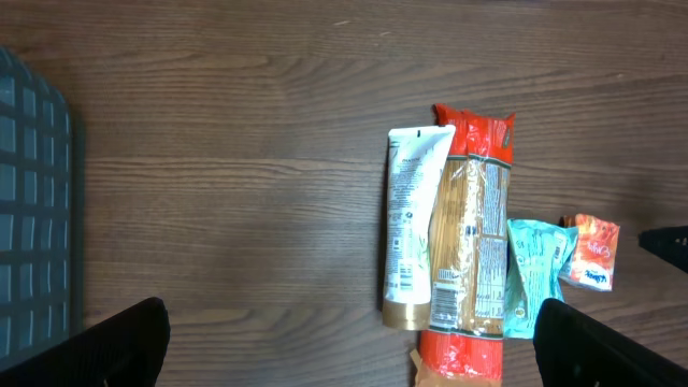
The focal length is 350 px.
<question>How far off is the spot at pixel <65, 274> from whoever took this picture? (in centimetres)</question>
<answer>33 cm.</answer>
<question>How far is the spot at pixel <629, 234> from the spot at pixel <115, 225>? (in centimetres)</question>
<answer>59 cm.</answer>
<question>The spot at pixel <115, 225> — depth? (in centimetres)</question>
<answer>37 cm.</answer>
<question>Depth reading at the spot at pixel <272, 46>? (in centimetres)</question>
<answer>41 cm.</answer>
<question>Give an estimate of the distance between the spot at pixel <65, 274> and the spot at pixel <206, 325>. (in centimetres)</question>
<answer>14 cm.</answer>
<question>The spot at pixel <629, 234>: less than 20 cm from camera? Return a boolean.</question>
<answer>False</answer>
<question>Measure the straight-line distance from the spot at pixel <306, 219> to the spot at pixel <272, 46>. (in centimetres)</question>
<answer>21 cm.</answer>
